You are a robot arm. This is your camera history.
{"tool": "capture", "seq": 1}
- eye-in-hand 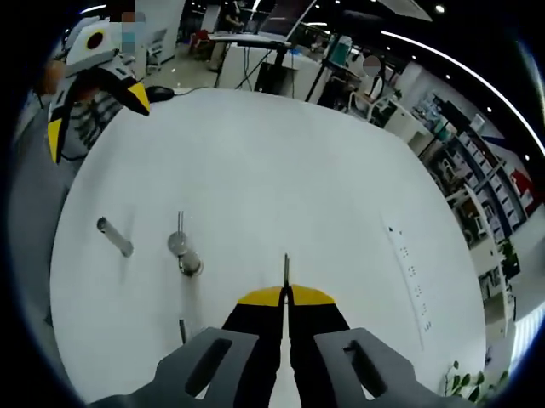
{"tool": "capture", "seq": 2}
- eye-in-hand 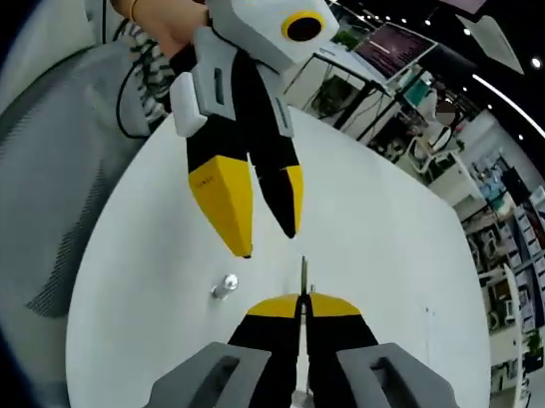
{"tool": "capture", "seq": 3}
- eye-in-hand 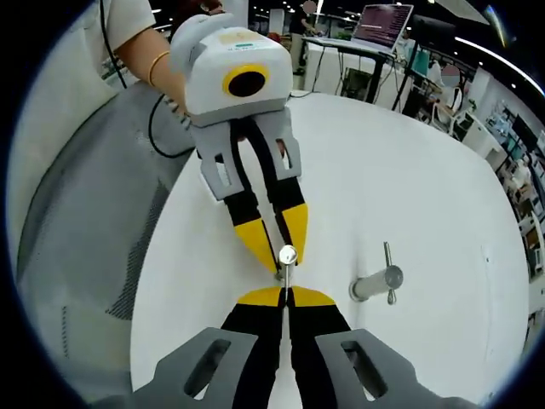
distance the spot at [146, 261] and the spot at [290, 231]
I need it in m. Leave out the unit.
0.176
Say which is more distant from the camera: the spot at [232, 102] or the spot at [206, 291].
spot at [206, 291]
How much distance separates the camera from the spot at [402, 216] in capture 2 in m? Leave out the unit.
0.464
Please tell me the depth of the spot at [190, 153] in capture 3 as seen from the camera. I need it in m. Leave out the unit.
0.276
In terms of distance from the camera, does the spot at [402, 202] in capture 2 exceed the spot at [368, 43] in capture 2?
no
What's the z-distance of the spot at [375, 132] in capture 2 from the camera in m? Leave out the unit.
1.946
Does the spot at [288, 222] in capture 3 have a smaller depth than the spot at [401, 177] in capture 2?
yes
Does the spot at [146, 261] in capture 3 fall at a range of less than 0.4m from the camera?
yes
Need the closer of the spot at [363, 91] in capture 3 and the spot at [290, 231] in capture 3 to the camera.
spot at [290, 231] in capture 3
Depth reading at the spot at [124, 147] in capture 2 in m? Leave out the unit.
0.254
